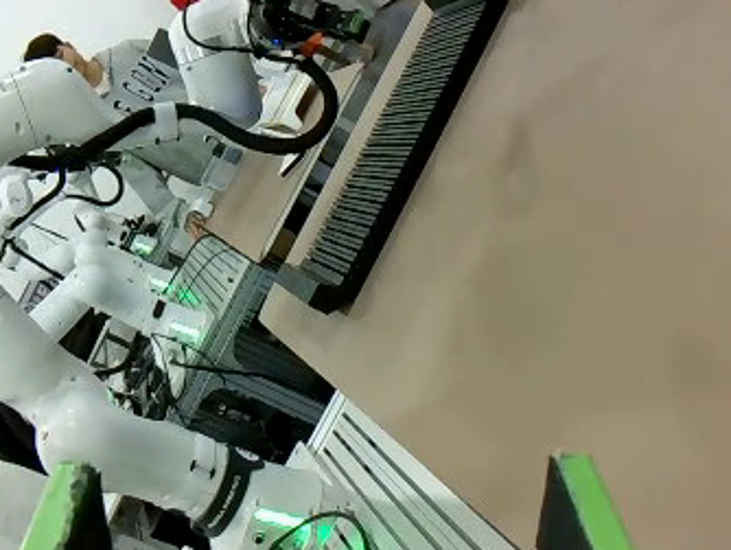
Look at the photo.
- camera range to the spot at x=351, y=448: 42.7 inches
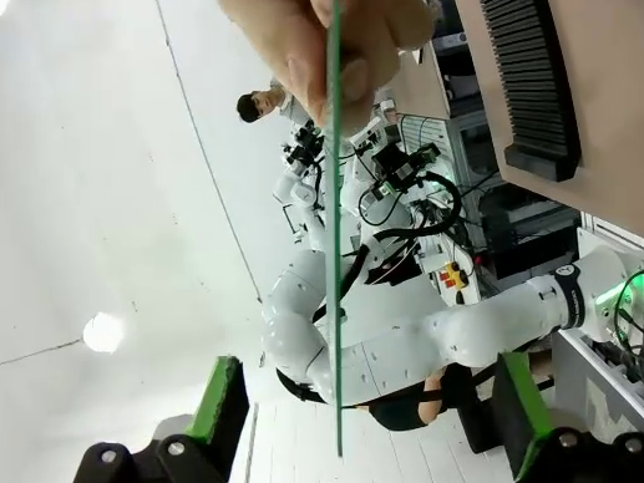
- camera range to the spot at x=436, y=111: 70.9 inches
